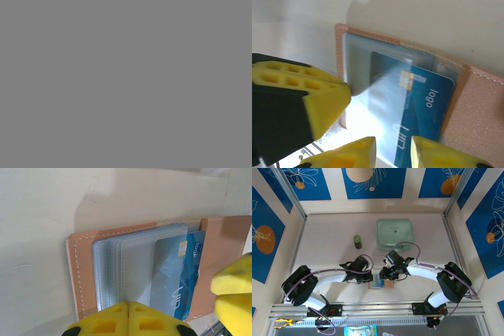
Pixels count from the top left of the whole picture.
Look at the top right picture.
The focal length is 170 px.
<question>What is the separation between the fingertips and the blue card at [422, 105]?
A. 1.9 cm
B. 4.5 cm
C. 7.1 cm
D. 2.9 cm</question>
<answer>D</answer>
